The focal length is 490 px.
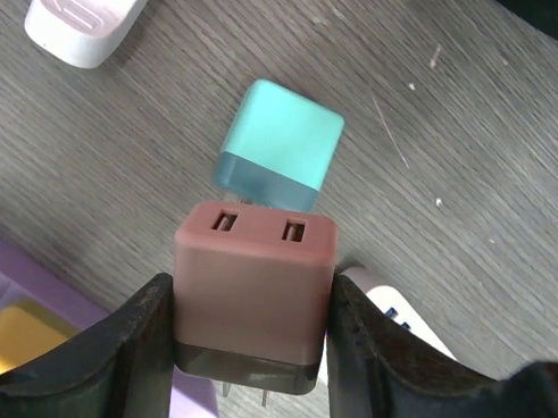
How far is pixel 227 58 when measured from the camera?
211 millimetres

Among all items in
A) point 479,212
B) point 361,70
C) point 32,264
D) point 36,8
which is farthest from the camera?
point 479,212

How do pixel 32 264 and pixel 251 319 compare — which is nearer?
pixel 251 319

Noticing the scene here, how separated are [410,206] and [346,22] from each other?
0.089 metres

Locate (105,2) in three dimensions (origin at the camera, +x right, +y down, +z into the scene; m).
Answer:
(-0.064, -0.075, 0.179)

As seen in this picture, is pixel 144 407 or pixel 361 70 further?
pixel 361 70

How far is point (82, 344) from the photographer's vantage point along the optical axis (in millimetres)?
89

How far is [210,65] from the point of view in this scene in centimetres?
20.9

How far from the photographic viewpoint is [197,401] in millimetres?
195

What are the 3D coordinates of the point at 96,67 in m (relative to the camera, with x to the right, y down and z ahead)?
(-0.068, -0.053, 0.182)

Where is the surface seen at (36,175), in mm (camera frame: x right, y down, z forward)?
(-99, -14, 197)

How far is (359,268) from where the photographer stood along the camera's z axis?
23.4 cm

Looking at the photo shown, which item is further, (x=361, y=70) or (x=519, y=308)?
(x=519, y=308)

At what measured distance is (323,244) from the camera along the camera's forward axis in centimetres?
11.6

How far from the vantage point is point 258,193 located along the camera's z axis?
0.194 m

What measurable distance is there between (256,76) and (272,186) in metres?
0.053

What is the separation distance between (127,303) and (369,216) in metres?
0.143

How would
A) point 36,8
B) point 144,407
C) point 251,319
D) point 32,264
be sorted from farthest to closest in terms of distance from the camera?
point 32,264 > point 36,8 > point 251,319 > point 144,407

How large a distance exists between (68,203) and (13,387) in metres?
0.151

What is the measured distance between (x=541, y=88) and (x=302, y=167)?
0.136m

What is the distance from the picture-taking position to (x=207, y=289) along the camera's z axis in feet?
0.384

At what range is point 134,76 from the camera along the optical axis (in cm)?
20.3

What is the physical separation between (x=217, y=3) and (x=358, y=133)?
83mm
